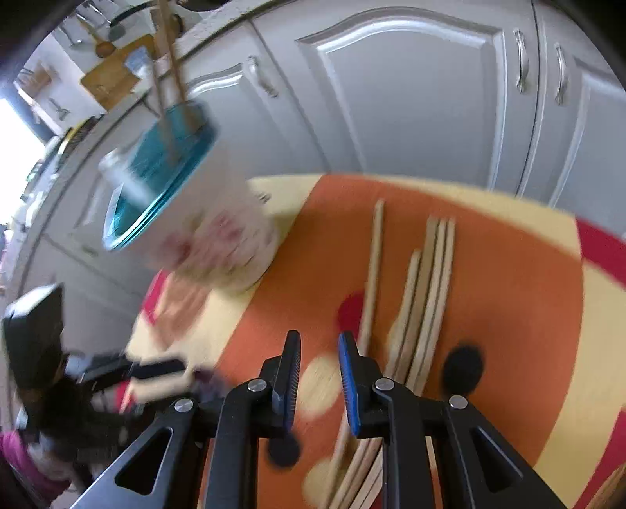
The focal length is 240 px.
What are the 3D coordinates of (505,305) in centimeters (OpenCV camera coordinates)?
(12.5, 1.8, 12.1)

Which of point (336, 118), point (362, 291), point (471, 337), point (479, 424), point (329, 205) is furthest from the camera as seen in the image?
point (336, 118)

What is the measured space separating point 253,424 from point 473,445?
0.217ft

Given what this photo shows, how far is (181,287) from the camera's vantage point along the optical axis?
25.0 centimetres

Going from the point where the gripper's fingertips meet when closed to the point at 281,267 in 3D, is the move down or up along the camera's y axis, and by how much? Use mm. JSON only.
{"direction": "up", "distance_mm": 45}

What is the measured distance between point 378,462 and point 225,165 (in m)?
0.212

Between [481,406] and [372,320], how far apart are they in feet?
0.307

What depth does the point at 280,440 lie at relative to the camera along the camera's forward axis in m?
0.140

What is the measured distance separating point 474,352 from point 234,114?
0.614 metres

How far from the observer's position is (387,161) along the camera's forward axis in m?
0.452

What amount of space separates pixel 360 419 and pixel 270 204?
22.6 centimetres

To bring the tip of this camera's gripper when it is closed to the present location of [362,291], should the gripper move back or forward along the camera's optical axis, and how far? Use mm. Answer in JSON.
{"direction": "forward", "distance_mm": 37}

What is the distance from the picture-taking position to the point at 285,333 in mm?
175

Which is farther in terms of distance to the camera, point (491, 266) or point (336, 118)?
point (336, 118)

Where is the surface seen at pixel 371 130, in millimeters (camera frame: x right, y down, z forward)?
(108, -283, 395)

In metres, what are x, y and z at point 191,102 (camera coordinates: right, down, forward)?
(-0.093, -0.132, 0.128)

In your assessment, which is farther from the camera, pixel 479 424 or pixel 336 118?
pixel 336 118

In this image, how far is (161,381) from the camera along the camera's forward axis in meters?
0.203

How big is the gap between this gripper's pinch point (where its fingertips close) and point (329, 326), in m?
0.037

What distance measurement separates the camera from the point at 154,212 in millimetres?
110

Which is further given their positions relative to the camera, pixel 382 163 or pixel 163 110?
pixel 382 163

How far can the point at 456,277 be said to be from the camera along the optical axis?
143 millimetres

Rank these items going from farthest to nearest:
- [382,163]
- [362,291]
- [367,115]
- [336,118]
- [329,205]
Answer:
[382,163], [336,118], [367,115], [329,205], [362,291]

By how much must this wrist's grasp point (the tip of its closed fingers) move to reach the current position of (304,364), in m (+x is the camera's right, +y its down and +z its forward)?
(-0.009, 0.023, 0.030)

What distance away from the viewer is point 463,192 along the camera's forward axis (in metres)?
0.165

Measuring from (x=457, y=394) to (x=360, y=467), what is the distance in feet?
0.241

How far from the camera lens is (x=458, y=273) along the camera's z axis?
14.3 centimetres
